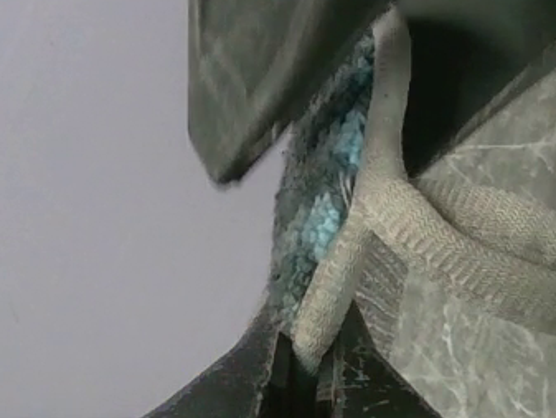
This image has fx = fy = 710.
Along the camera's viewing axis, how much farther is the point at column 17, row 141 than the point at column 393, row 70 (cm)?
45.9 cm
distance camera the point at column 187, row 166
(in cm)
67.2 cm
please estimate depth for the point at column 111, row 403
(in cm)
68.0 cm
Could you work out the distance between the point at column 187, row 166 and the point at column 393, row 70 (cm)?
55.2 cm
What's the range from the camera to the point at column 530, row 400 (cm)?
46.2 cm
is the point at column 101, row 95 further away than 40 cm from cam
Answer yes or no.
Yes
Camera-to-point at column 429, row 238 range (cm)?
10.3 cm
